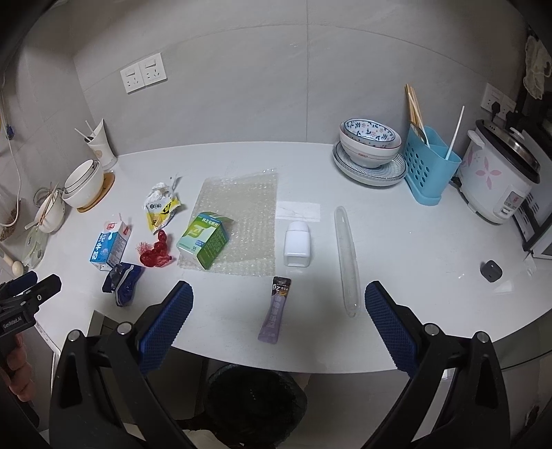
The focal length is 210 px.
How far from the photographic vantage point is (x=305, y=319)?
0.948 feet

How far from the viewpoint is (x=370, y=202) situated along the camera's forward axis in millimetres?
422

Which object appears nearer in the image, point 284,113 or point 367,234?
point 367,234

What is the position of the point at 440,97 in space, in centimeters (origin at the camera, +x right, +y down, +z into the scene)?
(42.1, -33.6, 36.4)

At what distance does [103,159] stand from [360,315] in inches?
35.94

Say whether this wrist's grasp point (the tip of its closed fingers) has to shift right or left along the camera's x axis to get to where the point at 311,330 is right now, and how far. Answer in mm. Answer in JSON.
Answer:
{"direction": "right", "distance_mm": 43}

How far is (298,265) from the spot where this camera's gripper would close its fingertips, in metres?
0.21

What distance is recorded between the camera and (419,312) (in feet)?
0.90

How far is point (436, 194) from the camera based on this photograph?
389mm

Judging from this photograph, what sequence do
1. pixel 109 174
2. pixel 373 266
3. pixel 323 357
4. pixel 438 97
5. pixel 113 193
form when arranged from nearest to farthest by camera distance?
1. pixel 323 357
2. pixel 373 266
3. pixel 438 97
4. pixel 113 193
5. pixel 109 174

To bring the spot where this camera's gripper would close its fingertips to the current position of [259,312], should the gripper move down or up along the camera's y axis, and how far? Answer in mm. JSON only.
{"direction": "down", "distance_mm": 93}

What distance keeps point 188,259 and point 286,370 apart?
24.7cm

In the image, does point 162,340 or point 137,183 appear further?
point 137,183

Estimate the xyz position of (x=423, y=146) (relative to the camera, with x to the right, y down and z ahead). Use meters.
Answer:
(0.308, -0.169, 0.358)

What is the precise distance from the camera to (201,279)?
1.096 feet

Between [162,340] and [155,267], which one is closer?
[162,340]

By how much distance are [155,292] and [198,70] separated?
523 mm

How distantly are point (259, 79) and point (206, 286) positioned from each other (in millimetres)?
475

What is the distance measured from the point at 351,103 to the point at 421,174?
0.24 meters

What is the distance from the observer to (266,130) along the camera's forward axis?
551 millimetres

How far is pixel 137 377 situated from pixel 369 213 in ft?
1.42

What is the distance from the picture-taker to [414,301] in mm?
287

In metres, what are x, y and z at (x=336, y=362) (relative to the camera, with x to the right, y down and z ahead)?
(0.079, 0.192, 0.246)

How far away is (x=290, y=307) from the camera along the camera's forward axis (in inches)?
11.88

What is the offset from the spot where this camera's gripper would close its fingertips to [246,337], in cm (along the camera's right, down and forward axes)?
(-5.0, 12.6, 14.6)

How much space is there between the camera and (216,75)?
0.42 metres

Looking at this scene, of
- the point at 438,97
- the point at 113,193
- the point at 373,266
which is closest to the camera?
the point at 373,266
